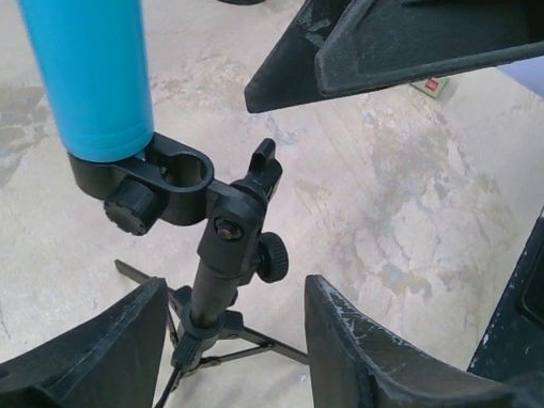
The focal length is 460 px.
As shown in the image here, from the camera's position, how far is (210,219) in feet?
0.504

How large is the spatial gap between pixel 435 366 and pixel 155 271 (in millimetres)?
286

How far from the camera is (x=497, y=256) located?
0.434 metres

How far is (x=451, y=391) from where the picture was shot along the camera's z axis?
6.3 centimetres

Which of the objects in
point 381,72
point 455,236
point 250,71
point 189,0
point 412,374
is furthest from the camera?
point 189,0

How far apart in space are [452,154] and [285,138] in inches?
7.51

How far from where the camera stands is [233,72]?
19.49 inches

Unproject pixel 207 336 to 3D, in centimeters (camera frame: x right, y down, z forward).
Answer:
(-3.2, 6.6, 22.7)

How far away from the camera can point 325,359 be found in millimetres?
109

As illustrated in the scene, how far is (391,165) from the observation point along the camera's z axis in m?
0.471

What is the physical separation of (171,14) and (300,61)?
14.07 inches

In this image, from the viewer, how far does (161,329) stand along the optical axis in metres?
0.132

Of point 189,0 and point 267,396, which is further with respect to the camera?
point 189,0

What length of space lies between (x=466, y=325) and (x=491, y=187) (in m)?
0.175

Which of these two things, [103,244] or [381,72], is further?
[103,244]

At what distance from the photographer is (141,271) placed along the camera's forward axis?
1.108 ft

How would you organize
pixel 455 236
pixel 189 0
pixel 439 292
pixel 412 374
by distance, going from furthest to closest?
pixel 189 0 > pixel 455 236 > pixel 439 292 > pixel 412 374

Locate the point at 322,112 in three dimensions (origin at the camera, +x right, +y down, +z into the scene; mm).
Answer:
(53, -97, 492)

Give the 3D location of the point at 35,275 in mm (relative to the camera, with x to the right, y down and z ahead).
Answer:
(-166, 50, 316)

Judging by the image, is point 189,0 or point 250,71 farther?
point 189,0

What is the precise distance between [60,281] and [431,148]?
0.388 m

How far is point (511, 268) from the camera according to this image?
0.430 meters
